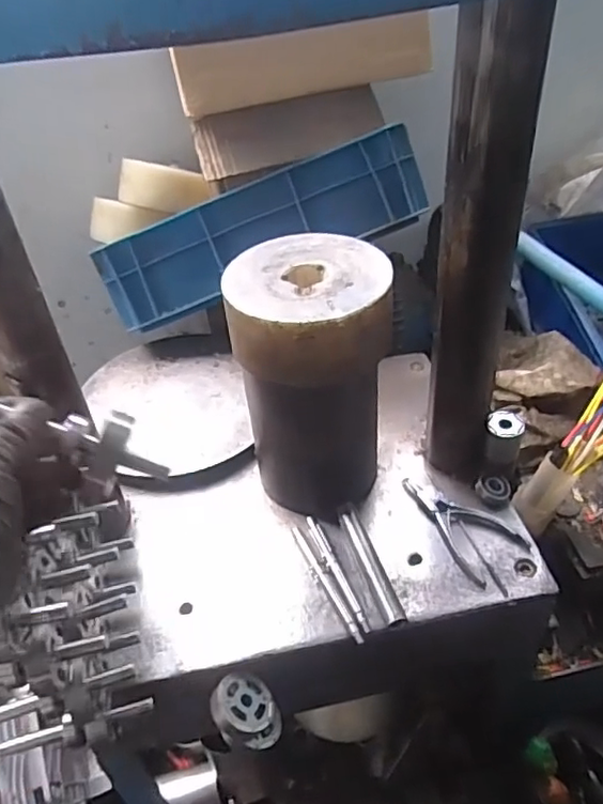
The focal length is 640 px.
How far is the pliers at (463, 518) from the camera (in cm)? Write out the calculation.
Opposite edges: (402, 484), (530, 551)
Physical size across the line of sight ≈ 14.7 cm
Size in pixels = √((530 − 402)² + (551 − 484)²) = 144 px
Depth = focal length × physical size ÷ size in pixels = 640 × 14.7 ÷ 144 = 65.3 cm
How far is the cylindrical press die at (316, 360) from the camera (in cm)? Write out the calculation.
Opposite edges: (309, 234), (309, 517)
Physical size across the line of sight ≈ 28.0 cm
Size in pixels = 517 − 234 = 283 px
Depth = focal length × physical size ÷ size in pixels = 640 × 28.0 ÷ 283 = 63.3 cm
